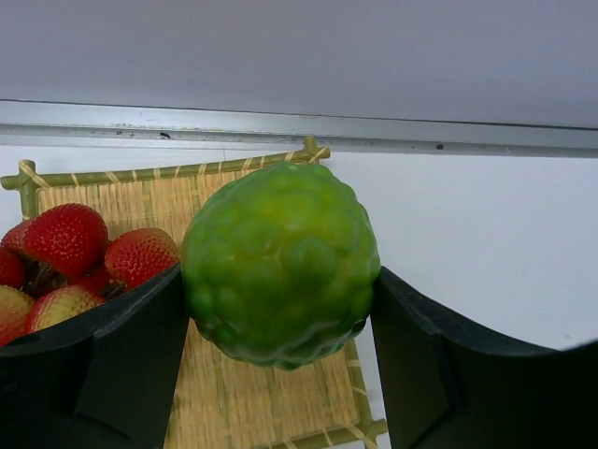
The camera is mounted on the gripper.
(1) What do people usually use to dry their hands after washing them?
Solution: A towel.
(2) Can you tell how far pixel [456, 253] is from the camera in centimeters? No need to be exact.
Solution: 31
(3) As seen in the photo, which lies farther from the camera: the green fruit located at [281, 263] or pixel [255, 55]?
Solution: pixel [255, 55]
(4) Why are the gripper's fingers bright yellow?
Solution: They aren't yellow; they're black.
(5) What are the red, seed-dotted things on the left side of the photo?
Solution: Strawberries, possibly artificial ones.
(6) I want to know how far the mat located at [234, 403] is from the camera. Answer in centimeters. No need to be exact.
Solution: 24
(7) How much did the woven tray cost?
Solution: I can't tell the tray's price from the photo.
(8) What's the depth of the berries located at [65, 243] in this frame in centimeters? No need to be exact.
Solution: 19
